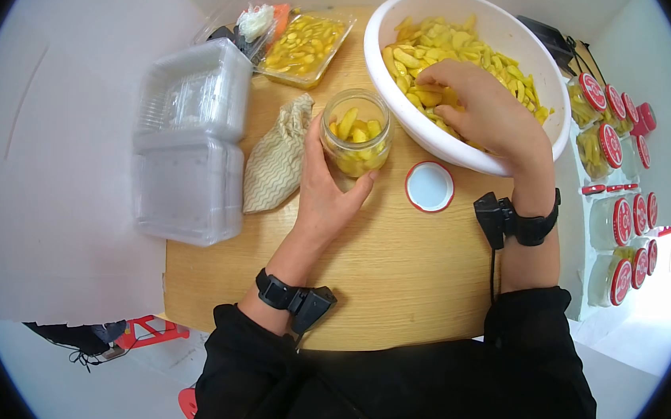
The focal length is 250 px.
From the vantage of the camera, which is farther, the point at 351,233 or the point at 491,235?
the point at 351,233

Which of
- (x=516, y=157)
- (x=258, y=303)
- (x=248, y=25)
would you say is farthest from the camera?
(x=248, y=25)

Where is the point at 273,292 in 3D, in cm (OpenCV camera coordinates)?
(-7.4, 10.1, 27.7)

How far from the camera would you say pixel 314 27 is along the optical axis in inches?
13.52

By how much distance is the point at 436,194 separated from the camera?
1.063 feet

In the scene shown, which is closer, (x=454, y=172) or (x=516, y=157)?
(x=516, y=157)

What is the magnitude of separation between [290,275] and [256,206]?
111mm

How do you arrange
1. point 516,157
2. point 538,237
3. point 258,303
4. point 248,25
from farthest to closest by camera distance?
point 248,25
point 258,303
point 538,237
point 516,157

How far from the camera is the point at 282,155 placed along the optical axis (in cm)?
32.6

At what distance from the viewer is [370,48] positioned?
0.766ft

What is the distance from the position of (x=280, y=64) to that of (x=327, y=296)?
1.173 ft

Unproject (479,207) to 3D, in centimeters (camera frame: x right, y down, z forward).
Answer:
(16.0, 0.0, 23.8)

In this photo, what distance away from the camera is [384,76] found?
22.6 centimetres

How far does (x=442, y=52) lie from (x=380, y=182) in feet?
0.72

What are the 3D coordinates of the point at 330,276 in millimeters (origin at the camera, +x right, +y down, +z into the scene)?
(-6, 94, 332)

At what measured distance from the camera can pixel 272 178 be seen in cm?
32.5

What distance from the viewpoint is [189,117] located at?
0.30 metres

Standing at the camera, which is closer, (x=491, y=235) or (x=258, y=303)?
(x=491, y=235)

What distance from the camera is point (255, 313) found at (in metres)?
0.28

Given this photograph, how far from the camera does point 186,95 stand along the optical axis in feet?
0.98

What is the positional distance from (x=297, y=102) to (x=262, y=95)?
8.0 centimetres

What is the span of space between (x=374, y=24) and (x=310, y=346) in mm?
449

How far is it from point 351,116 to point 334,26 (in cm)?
21.0
